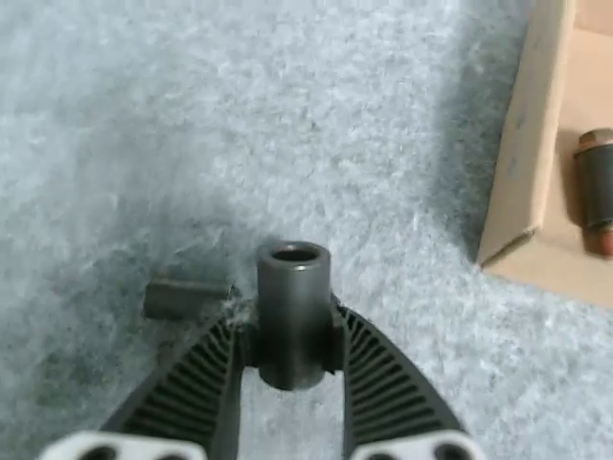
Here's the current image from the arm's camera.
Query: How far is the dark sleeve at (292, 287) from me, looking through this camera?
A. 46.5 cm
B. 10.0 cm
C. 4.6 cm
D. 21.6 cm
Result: B. 10.0 cm
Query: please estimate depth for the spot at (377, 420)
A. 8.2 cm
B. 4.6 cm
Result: A. 8.2 cm
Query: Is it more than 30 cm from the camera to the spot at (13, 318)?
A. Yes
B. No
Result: B. No
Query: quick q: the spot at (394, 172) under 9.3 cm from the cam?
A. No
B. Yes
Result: A. No
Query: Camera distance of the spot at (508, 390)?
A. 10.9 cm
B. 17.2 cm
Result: B. 17.2 cm
